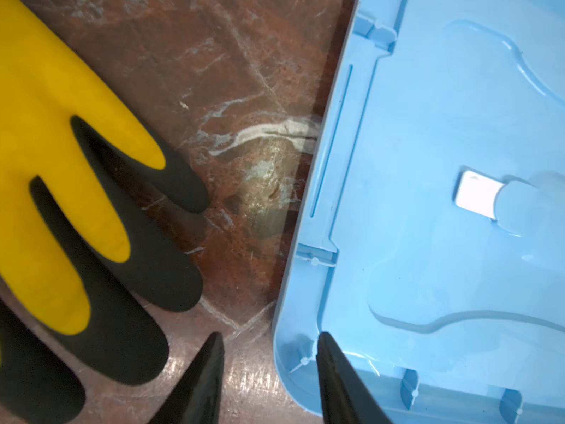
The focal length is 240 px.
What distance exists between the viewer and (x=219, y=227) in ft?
0.387

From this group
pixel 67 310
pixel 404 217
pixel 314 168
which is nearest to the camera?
pixel 67 310

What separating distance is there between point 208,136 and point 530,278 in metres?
0.204

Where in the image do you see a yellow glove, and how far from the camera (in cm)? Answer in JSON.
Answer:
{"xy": [25, 165], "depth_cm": 7.8}

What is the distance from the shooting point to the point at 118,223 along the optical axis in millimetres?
83

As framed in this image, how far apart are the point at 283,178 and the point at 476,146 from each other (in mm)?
109

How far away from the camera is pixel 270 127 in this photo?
119mm

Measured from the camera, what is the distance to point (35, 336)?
8.1cm

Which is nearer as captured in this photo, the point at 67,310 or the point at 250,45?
the point at 67,310

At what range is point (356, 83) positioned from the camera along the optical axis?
0.118 metres

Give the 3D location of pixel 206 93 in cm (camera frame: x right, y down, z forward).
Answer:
(-3.7, -5.3, 11.2)

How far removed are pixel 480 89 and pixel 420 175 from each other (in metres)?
0.055

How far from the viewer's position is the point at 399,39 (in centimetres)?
12.2

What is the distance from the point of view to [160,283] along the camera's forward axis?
0.091 meters

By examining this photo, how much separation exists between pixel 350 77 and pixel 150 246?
0.114m

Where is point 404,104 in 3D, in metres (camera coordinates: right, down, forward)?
(0.062, -0.052, 0.126)

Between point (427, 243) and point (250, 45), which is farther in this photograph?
point (427, 243)

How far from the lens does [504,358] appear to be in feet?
0.506
